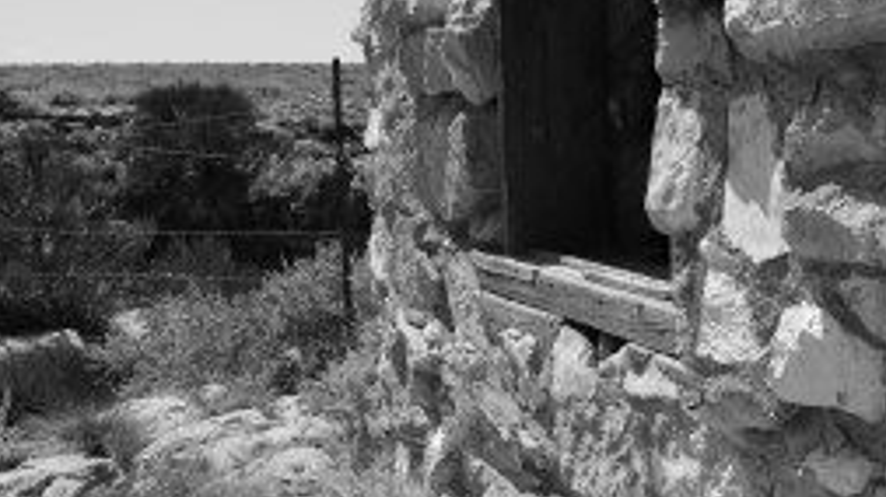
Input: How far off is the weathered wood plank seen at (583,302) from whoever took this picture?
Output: I'd say 3.19 metres.
